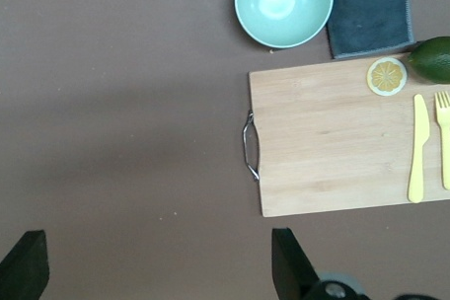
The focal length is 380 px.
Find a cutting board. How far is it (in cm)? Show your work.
Pixel: (352, 140)
Edges: (357, 60), (371, 206)
Size in the image = √((371 − 357)² + (206 − 60)²) = 147 px
Physical size ≈ 23.6 cm
Distance from the camera = focal length × physical size ÷ size in the image = 380 × 23.6 ÷ 147 = 61.0 cm
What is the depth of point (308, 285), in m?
0.112
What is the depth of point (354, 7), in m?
0.566
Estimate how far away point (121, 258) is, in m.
0.647
